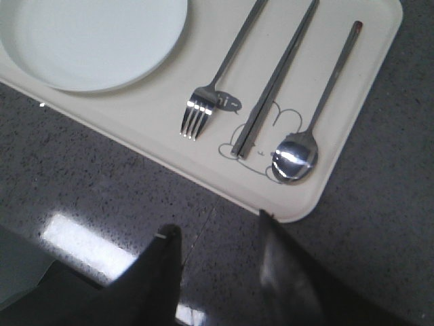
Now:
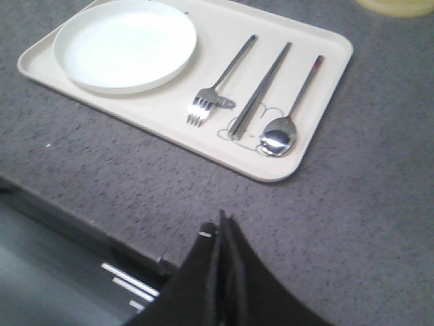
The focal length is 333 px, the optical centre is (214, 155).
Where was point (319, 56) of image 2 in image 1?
[356, 23]
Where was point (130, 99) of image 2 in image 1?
[109, 97]
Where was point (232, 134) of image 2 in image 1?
[237, 153]
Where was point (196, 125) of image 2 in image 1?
[192, 137]
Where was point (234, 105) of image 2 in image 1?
[239, 106]
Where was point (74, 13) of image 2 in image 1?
out of view
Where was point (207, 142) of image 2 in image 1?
[207, 161]
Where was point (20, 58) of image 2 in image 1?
out of view
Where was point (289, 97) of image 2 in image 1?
[312, 91]
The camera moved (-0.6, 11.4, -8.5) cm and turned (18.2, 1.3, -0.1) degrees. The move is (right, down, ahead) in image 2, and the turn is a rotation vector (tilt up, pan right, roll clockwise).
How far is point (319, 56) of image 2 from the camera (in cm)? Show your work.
In image 1: (356, 23)
Lens distortion: small
With the camera's turn undone = (356, 23) rotated by (-18.2, -1.3, 0.1) degrees = (338, 136)
Parallax in y = 136 − 56 = 80 px
Pixels from centre = 136 − 155 = -19 px
Depth = (focal length × move down − pixels from centre × move ahead) / parallax = (333 × 11.4 − (-19) × (-8.5)) / 80 = (3796.2 − 161.5) / 80 = 3634.7 / 80 = 45.4 cm
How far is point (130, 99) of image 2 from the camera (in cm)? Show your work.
In image 1: (109, 97)
Lens distortion: small
With the camera's turn undone = (109, 97) rotated by (-18.2, -1.3, 0.1) degrees = (101, 203)
Parallax in y = 203 − 99 = 104 px
Pixels from centre = 203 − 155 = 48 px
Depth = (focal length × move down − pixels from centre × move ahead) / parallax = (333 × 11.4 − 48 × (-8.5)) / 104 = (3796.2 − (-408)) / 104 = 4204.2 / 104 = 40.4 cm
